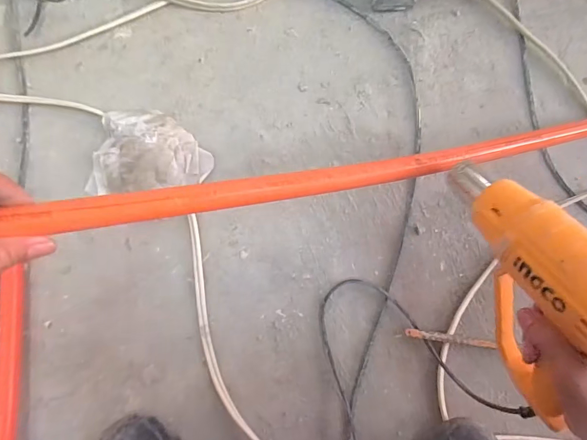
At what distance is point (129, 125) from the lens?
0.62 metres

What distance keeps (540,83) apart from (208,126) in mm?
540

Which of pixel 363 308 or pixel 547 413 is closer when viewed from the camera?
pixel 547 413

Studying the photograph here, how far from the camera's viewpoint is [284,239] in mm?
579

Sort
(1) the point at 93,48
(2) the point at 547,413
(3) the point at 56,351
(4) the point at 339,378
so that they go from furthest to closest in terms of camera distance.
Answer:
1. (1) the point at 93,48
2. (3) the point at 56,351
3. (4) the point at 339,378
4. (2) the point at 547,413

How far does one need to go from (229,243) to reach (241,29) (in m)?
0.35

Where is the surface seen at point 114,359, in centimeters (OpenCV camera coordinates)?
(-24.8, 19.9, 59.4)

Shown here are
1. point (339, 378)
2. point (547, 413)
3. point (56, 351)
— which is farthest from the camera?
point (56, 351)

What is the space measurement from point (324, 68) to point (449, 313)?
1.408ft

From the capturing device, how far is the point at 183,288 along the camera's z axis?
1.924 ft

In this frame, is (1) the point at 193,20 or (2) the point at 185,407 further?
(1) the point at 193,20

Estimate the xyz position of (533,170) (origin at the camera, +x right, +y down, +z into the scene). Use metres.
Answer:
(0.376, -0.077, 0.546)

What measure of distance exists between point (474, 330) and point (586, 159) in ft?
1.04

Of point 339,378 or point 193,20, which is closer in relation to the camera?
point 339,378

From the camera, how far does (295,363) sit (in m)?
0.55

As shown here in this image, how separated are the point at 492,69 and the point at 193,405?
2.245 feet

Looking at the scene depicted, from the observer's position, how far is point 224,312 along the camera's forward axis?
57.7 centimetres

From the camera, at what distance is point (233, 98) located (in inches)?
24.92

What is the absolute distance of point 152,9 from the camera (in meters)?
0.67

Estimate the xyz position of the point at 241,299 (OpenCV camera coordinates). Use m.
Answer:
(-0.071, 0.116, 0.577)

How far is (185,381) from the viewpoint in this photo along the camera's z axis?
1.862 ft

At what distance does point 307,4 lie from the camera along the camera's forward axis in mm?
639

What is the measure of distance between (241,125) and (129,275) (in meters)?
0.28
